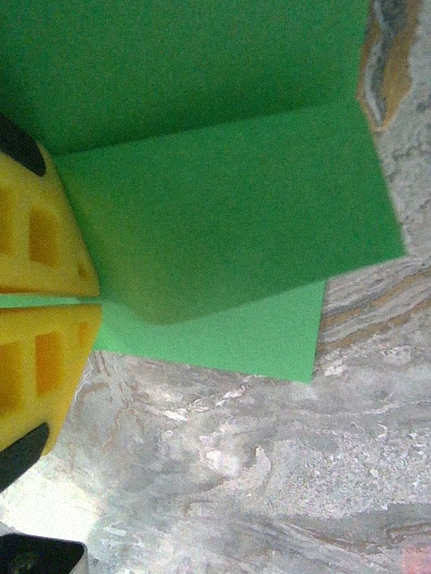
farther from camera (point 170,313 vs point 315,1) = point 170,313
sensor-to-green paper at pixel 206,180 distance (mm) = 61
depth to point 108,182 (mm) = 67
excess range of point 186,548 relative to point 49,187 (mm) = 219
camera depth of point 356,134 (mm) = 51
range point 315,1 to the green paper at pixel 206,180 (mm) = 28
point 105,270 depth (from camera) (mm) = 83
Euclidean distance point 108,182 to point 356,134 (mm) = 44
